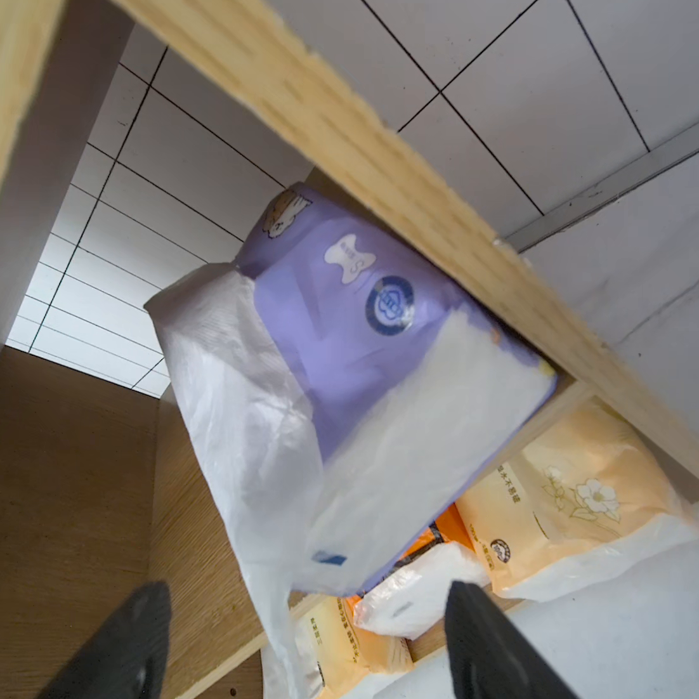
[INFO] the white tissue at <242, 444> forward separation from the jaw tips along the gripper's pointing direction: 3.5 cm
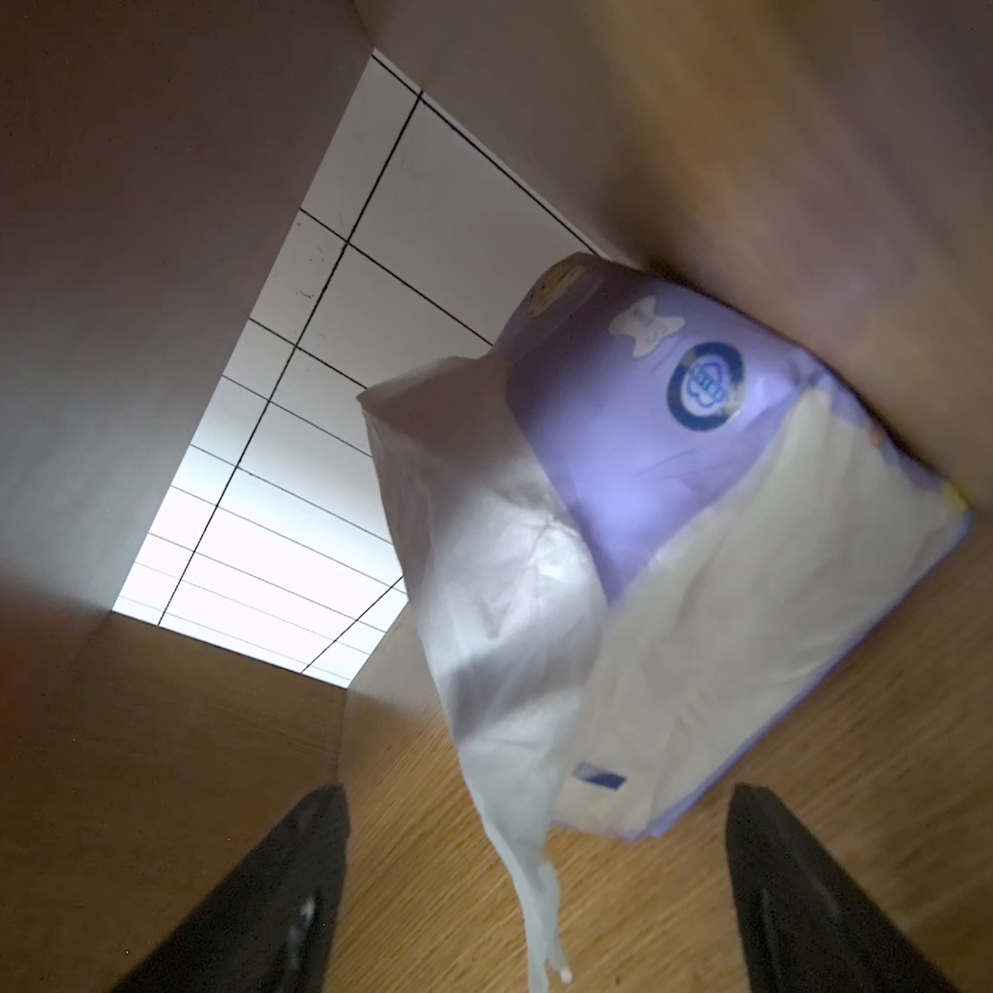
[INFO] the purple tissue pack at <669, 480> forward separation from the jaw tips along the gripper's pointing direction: 4.3 cm
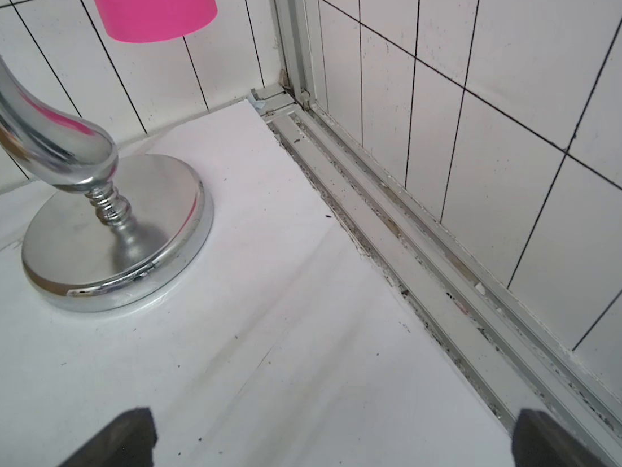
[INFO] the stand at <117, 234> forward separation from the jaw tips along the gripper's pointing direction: 19.7 cm
